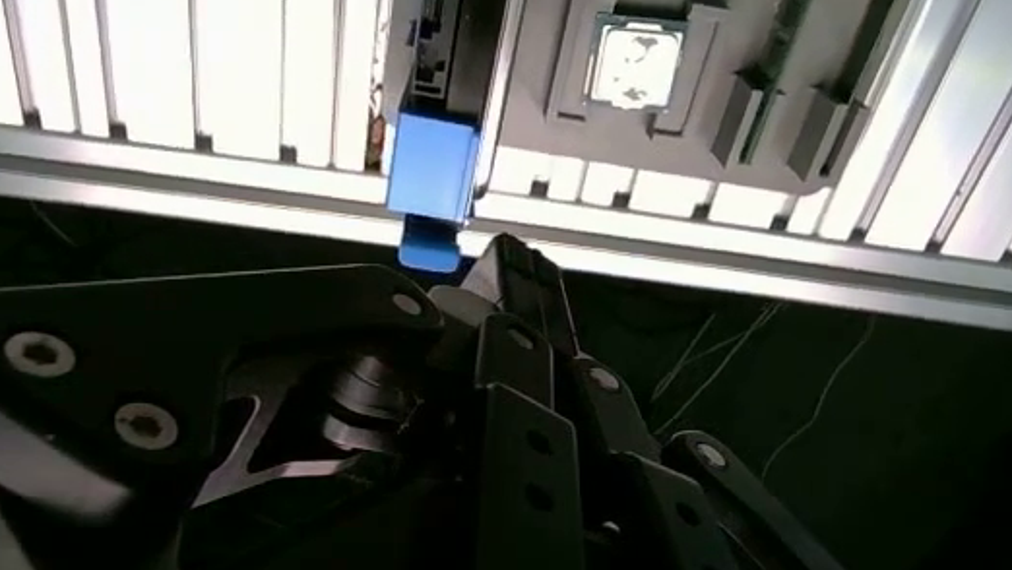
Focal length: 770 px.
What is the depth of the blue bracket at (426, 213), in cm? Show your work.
Actual span: about 3.9 cm
Edge pixels: (418, 267), (440, 120)
Apparent span = sqrt((440 - 418)^2 + (267 - 120)^2) = 149 px
Depth = focal length * actual span / apparent span = 770 * 3.9 / 149 = 20.2 cm
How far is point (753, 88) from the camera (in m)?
0.310
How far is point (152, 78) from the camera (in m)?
0.342
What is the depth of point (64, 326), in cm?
7.9
